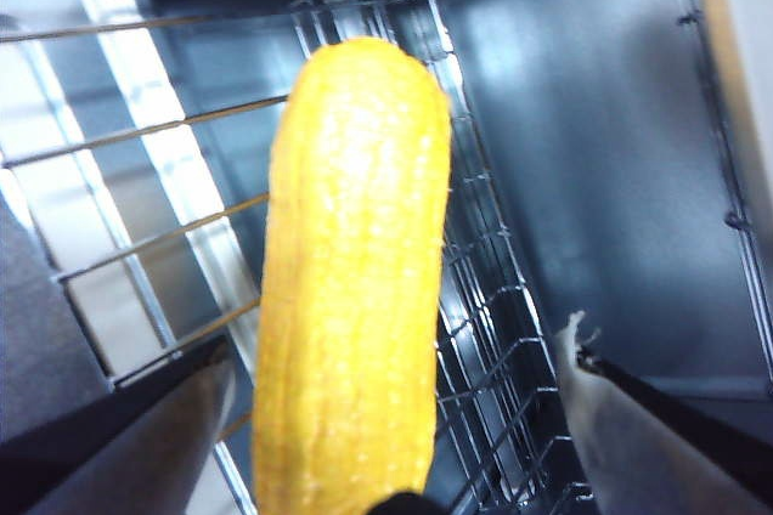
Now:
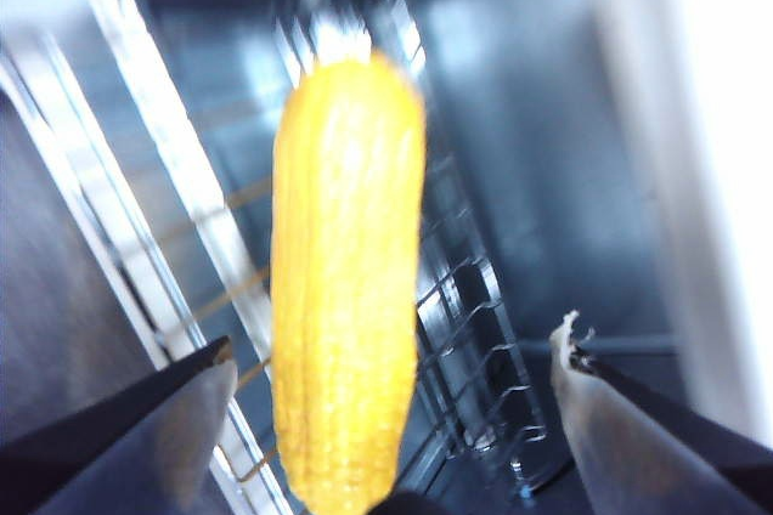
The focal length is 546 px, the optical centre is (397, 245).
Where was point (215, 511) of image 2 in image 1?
out of view
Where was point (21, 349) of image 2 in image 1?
out of view
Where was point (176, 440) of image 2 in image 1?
on the gripper
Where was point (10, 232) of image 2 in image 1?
out of view
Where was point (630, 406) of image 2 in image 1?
on the gripper
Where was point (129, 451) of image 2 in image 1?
on the gripper
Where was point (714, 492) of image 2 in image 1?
on the gripper
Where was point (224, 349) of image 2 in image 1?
on the gripper
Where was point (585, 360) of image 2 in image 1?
on the gripper
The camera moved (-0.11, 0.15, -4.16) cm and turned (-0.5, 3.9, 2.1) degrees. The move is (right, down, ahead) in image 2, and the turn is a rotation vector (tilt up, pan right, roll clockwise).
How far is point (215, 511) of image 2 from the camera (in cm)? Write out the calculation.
In image 1: out of view, so can't triangulate
Depth: about 23.0 cm
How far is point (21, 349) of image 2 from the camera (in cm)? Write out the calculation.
In image 1: out of view, so can't triangulate
Depth: about 18.3 cm
